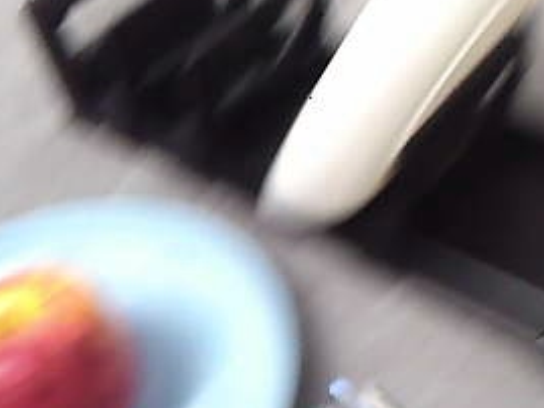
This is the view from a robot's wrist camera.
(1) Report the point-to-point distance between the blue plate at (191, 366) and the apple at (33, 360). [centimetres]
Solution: Measured in 3D, the distance from the blue plate at (191, 366) to the apple at (33, 360) is 8.4 cm.
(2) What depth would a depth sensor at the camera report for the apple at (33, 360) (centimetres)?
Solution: The apple at (33, 360) appears at a camera distance of 33.0 cm.
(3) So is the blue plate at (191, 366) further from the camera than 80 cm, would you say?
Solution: Nope
